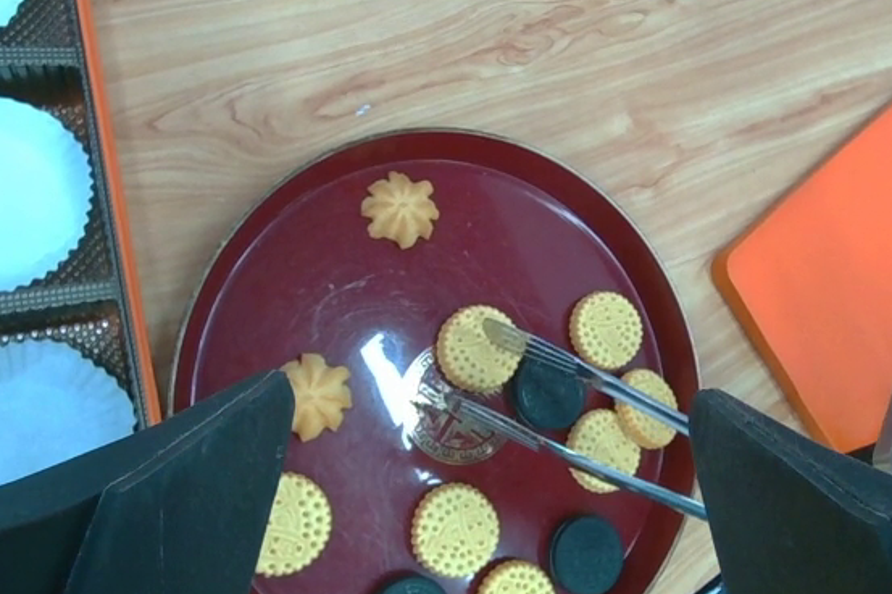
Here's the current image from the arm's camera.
(1) Does the gripper move away from the golden cookie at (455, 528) when it travels right?
1: No 2: Yes
Solution: 2
(2) Would going 3.1cm forward take the gripper's fingertips beyond the golden cookie?
1: Yes 2: No
Solution: 2
(3) In the photo, do the fingertips sit to the right or to the left of the dark red round plate at (313, 289)?
1: left 2: right
Solution: 2
